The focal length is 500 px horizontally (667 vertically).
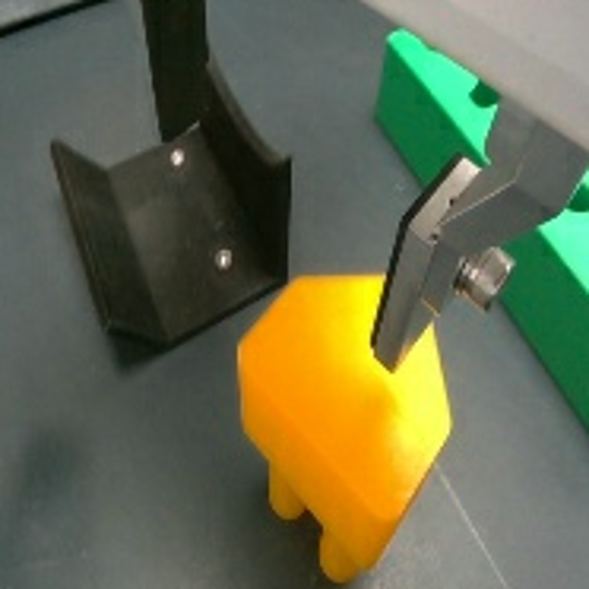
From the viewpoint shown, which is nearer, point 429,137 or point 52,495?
point 52,495

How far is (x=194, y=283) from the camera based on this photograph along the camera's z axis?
28.9 centimetres

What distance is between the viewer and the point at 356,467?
14.5cm

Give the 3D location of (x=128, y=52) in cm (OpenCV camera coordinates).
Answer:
(-13.9, -15.2, 40.3)

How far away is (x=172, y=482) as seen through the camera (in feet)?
0.790

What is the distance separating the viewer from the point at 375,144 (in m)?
0.362

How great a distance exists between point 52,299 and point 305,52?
9.79 inches

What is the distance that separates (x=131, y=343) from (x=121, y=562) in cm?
9.1

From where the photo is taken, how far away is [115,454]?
245 millimetres

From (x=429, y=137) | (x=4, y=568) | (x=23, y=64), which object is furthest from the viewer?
(x=23, y=64)

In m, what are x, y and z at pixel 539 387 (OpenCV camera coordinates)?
(0.132, 0.038, 0.276)

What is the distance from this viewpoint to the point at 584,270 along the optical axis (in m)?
0.249

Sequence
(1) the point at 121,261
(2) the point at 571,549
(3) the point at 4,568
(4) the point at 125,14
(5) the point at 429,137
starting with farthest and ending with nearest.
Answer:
(4) the point at 125,14
(5) the point at 429,137
(1) the point at 121,261
(2) the point at 571,549
(3) the point at 4,568

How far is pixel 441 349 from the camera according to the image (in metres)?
0.284

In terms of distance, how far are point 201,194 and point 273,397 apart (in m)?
0.191

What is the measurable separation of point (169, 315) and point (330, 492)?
15.5cm

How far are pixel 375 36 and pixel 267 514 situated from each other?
1.039 feet

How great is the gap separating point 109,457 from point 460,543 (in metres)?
0.174

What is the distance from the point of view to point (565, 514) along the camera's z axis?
24.5 cm

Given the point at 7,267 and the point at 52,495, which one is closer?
the point at 52,495

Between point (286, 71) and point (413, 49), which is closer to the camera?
point (413, 49)

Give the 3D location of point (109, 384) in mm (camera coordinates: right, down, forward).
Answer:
(-102, 37, 263)

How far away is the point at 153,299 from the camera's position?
0.925 ft
